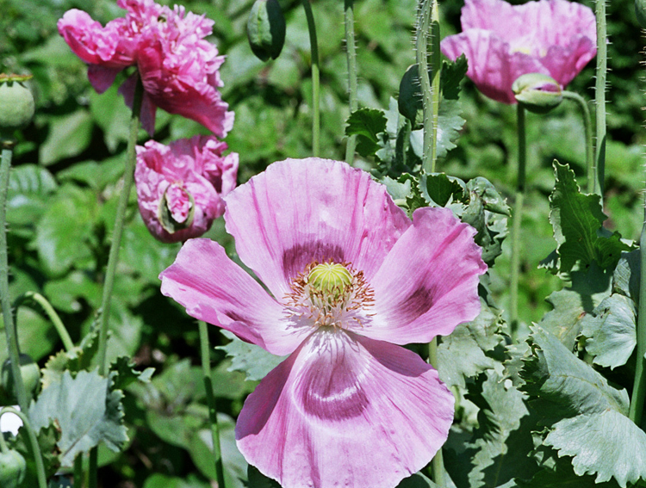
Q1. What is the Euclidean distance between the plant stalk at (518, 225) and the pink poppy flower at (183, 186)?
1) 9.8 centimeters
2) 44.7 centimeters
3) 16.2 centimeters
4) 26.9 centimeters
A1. 3

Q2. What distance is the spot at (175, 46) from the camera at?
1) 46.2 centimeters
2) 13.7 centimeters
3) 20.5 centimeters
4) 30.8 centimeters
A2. 1

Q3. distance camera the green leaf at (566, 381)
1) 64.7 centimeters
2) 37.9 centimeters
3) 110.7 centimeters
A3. 2

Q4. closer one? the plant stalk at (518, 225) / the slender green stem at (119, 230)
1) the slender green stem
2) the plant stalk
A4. 1

